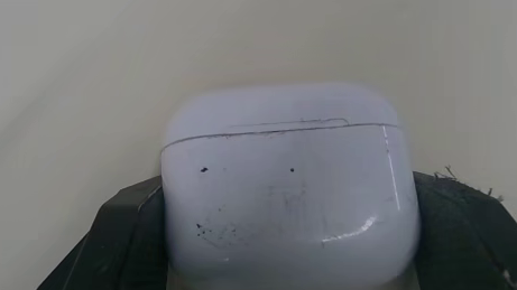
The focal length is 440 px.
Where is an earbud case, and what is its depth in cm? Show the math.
Position in the image: (289, 189)
Edge pixels: (165, 202), (413, 179)
Apparent size = √((413 − 165)² + (202 − 179)²) = 249 px
True size ≈ 4.8 cm
Depth = focal length × true size / apparent size = 440 × 4.8 / 249 = 8.5 cm
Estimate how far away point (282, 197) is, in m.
0.080
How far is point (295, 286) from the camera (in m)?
0.080
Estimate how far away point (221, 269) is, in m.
0.080
